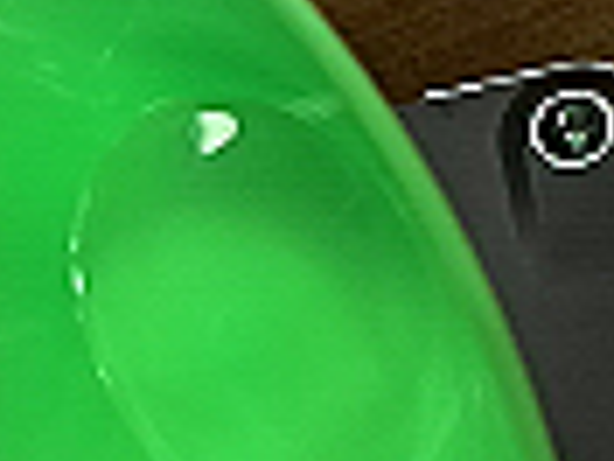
the green bowl seen at (143, 254) distance from viewpoint (inches) = 7
the spot at (184, 422) observed depth (inches) = 7
lens-to-spot at (317, 261) distance (inches) = 6
viewer distance to the spot at (45, 45) (inches) = 6
sensor-to-spot at (122, 338) distance (inches) = 7
